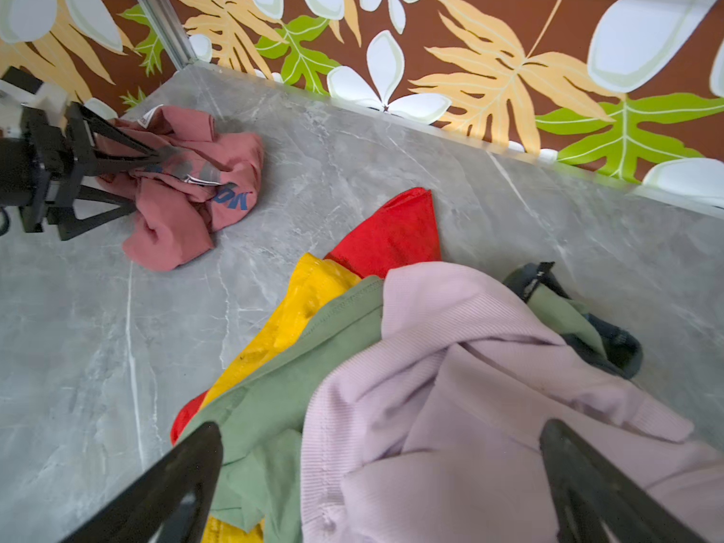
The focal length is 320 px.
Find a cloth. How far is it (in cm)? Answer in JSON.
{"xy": [179, 219], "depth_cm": 38.5}
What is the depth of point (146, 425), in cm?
31.3
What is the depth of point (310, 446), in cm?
20.1
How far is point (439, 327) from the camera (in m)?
0.184
